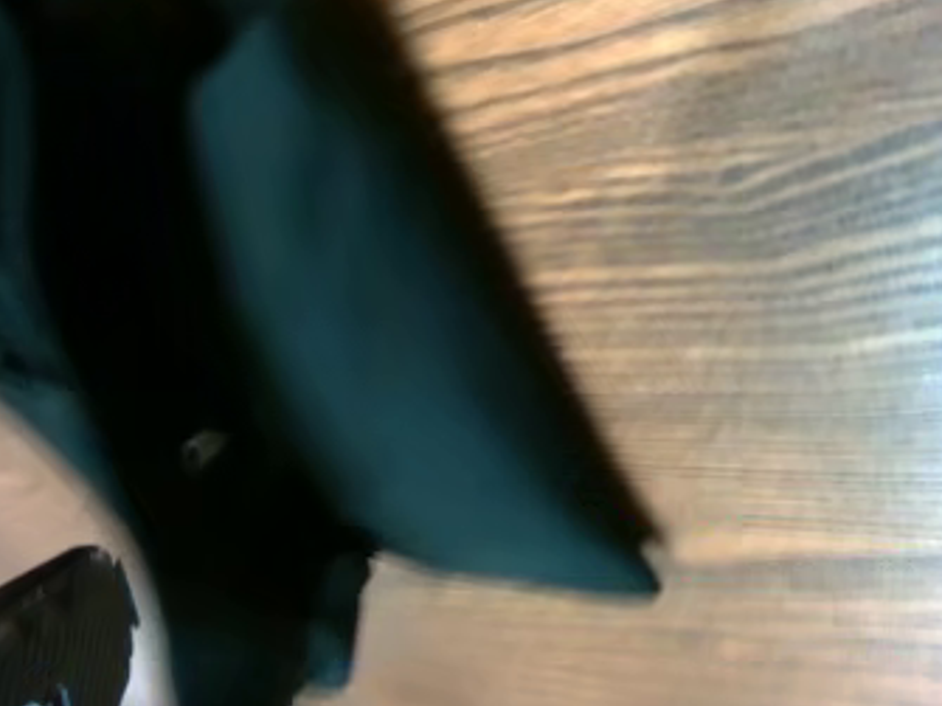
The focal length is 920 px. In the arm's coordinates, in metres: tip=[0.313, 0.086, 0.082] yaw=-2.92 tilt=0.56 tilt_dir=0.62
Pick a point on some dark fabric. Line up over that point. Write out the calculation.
Dark fabric: pixel (215, 277)
Going straight down, the gripper lands at: (822, 188)
Offset right in the image: about -0.135 m
Offset up in the image: about -0.052 m
Image right, in the arm's axes = (cos(yaw), sin(yaw)) = (cos(-2.92), sin(-2.92)) = (-0.976, -0.220)
Image up, in the arm's axes = (-sin(yaw), cos(yaw)) = (0.220, -0.976)
Move = offset right * image right + offset up * image up = -0.135 * (-0.976, -0.220) + (-0.052) * (0.220, -0.976) = (0.120, 0.080) m
Goal = tip + move = (0.313, 0.086) + (0.120, 0.080) = (0.433, 0.166) m
Length of the move = sqrt(0.120^2 + 0.080^2) = 0.144 m
Lined up before the move (within 0.02 m)? 0.144 >= 0.02, so no
